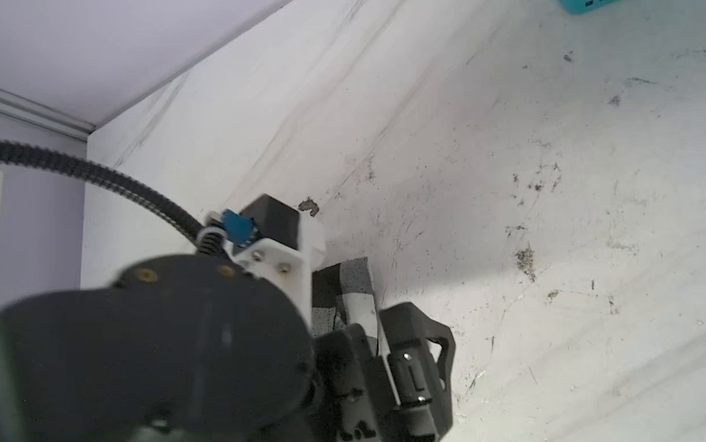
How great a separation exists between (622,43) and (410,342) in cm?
29.4

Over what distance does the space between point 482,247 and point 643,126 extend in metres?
0.154

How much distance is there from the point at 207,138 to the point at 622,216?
54.0 centimetres

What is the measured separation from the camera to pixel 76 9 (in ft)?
2.011

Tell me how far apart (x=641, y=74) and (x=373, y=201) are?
25.8 cm

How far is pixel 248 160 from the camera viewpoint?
545mm

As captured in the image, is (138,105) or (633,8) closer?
(633,8)

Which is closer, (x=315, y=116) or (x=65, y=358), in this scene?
(x=65, y=358)

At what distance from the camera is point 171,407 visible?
8.9cm

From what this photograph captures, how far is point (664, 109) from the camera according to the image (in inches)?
10.74

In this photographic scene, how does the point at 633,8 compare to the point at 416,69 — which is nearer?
the point at 633,8

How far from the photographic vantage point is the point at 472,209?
34.8 centimetres

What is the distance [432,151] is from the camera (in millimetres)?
385

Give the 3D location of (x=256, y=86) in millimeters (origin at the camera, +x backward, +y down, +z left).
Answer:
(-564, -168, 125)

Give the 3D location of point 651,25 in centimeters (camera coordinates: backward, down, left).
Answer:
(-29.0, -14.7, -23.9)

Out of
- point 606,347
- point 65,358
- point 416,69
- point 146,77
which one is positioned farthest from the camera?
point 146,77

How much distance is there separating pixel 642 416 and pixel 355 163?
1.114 feet

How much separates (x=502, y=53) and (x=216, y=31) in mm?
461

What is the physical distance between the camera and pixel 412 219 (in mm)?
383

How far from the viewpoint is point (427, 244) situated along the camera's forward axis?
36.8 centimetres

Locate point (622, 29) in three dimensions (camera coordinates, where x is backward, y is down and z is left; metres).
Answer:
(-0.302, -0.148, -0.223)

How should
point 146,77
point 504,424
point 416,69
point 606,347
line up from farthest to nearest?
point 146,77
point 416,69
point 504,424
point 606,347

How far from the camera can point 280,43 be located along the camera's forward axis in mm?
552
